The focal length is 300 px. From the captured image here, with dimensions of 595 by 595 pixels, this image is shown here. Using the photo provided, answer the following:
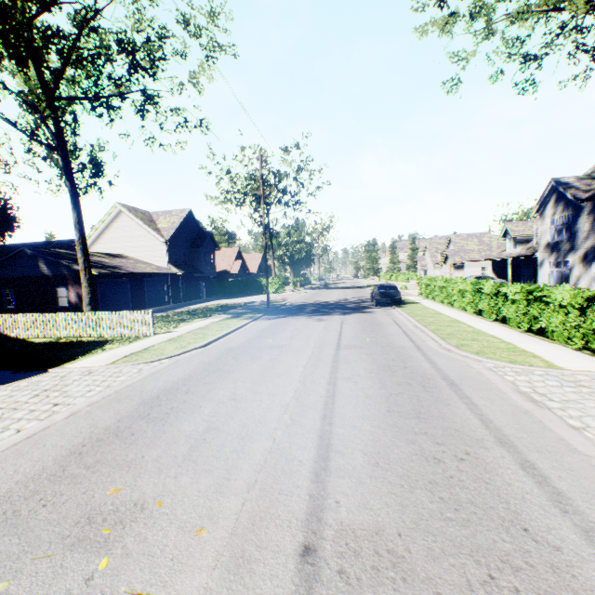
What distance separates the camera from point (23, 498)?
3.76m

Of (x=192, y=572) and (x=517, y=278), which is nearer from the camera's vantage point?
(x=192, y=572)

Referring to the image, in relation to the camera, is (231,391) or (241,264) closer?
(231,391)

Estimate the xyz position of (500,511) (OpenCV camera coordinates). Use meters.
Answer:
(2.20, 2.32, 3.21)

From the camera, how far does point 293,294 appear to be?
3956 cm

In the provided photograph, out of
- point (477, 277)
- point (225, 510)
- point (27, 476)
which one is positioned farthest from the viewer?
point (477, 277)

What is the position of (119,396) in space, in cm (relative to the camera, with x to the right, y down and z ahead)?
(-414, 230, 693)

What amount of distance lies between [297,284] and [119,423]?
51.0 metres

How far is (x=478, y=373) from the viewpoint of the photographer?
7.38 metres

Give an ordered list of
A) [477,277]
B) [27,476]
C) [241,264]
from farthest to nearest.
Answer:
1. [241,264]
2. [477,277]
3. [27,476]

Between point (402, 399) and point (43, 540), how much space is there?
568 centimetres

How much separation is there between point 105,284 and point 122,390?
20384mm

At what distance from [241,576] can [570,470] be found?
4.14 metres

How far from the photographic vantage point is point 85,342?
13281mm

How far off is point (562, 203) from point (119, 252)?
137 ft

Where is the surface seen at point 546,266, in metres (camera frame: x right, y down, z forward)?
(21.16, -2.65, 25.31)

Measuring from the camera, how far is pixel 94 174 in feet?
62.1

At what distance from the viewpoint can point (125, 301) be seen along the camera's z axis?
26109mm

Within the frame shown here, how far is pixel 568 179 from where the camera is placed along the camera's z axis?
23.0m

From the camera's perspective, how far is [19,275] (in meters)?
23.5

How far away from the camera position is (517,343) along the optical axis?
31.8ft

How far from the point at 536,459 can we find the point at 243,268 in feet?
163

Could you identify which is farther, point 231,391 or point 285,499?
point 231,391
